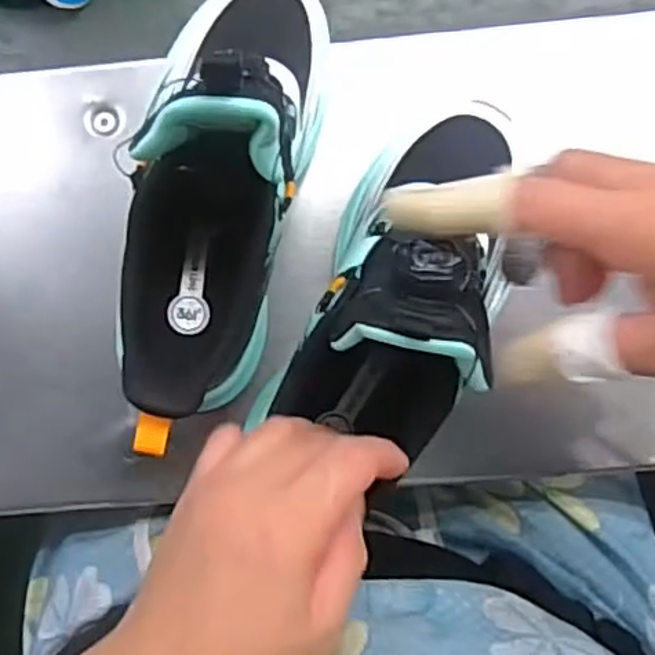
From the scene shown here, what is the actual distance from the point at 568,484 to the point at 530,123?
19.8 cm

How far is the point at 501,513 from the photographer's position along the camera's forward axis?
1.469ft

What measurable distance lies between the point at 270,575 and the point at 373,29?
30.9 cm

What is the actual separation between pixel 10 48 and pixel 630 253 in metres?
0.343

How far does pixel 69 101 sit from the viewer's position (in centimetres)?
40.5

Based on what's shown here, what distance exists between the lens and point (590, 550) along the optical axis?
0.438 meters

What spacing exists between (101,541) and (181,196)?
0.199 meters

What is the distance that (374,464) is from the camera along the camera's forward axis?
298 millimetres

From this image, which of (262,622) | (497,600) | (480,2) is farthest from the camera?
(480,2)

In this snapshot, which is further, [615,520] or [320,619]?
[615,520]

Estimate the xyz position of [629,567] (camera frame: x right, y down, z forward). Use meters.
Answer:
(0.153, 0.123, 0.438)

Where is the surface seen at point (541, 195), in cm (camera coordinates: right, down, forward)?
(6.9, -4.4, 26.6)

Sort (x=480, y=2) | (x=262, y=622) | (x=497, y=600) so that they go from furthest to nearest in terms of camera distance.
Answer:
(x=480, y=2) → (x=497, y=600) → (x=262, y=622)

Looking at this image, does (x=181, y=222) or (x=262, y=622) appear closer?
(x=262, y=622)

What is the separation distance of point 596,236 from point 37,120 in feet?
0.963

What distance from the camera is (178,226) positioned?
0.376 m

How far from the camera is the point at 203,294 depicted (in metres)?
0.377

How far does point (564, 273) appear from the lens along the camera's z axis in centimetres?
31.8

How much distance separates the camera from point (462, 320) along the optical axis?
11.35 inches

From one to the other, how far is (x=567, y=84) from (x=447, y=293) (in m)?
0.196

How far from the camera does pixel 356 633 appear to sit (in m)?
0.288

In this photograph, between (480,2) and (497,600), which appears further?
(480,2)

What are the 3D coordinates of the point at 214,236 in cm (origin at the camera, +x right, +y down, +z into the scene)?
(-5.6, -4.5, 37.7)
